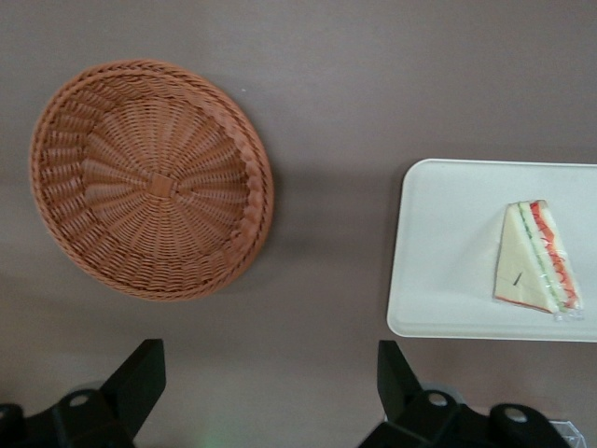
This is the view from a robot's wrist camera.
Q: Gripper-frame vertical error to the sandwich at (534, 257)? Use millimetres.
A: It's 29 millimetres down in the gripper's frame.
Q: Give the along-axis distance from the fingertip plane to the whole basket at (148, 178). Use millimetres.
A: 321 millimetres from the fingertips.
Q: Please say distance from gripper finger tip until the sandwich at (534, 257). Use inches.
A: About 16.2 inches from the sandwich at (534, 257).
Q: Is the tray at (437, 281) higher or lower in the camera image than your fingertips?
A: In the camera image, the tray at (437, 281) appears higher than the fingertips.
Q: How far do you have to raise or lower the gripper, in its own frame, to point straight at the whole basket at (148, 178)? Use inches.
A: Go 2.6 inches up.
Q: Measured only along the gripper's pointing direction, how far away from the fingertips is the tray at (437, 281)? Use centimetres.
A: I'd say 34.7 centimetres.
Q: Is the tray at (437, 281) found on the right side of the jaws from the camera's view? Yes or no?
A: yes
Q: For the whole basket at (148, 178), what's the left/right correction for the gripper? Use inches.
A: 7.2 inches to the left, roughly.
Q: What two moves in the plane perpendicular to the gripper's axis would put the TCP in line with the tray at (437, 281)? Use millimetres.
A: It's 212 millimetres to the right and 82 millimetres down.
